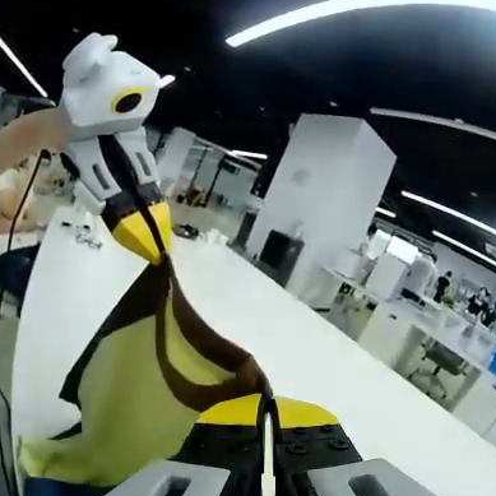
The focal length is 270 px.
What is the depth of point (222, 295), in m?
1.054
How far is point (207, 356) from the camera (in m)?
0.160
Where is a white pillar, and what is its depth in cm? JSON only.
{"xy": [333, 172], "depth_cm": 287.0}
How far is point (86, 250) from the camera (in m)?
0.882
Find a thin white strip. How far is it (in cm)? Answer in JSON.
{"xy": [492, 262], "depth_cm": 493.5}
